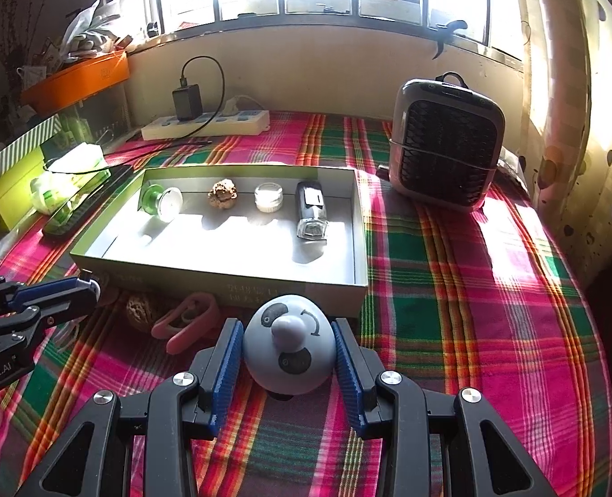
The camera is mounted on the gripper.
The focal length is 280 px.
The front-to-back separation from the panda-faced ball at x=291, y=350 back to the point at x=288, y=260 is 12 cm.
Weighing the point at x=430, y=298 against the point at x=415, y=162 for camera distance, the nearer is the point at x=430, y=298.
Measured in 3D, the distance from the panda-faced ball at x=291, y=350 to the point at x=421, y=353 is 11 cm.
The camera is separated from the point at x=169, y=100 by 52 cm.
